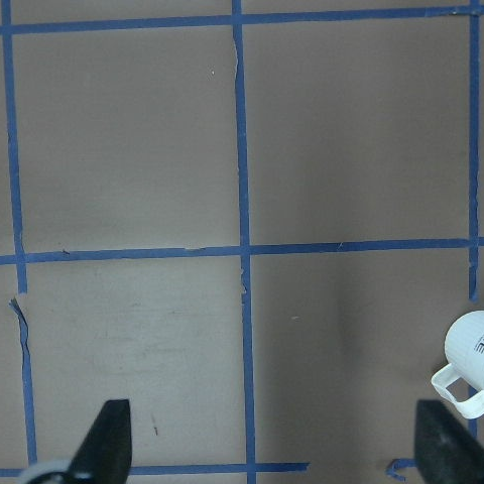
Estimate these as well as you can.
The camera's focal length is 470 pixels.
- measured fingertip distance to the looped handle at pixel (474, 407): 34.6 centimeters.
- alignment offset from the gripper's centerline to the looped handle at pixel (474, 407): Right by 20.6 centimeters, down by 11.9 centimeters.
